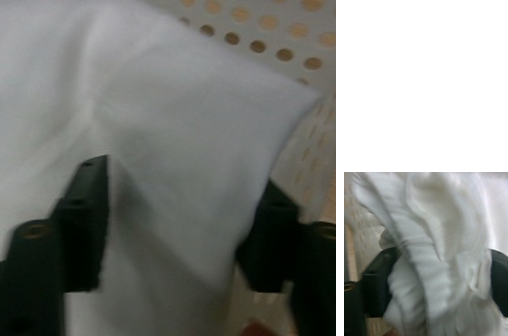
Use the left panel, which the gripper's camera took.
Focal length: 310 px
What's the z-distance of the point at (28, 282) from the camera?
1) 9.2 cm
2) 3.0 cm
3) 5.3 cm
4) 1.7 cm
3
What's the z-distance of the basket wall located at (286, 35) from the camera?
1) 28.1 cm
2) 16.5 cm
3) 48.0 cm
2
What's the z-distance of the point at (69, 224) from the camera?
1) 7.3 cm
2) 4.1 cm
1
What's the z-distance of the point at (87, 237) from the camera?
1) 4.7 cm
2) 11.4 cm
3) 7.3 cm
3
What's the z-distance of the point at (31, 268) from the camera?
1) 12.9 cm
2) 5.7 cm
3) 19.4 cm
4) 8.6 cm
2
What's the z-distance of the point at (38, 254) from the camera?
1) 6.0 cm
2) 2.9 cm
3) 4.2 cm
1
